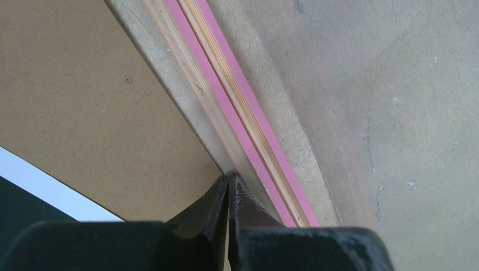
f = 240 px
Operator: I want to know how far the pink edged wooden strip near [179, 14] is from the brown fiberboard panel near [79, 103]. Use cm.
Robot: Approximately 7.3 centimeters.
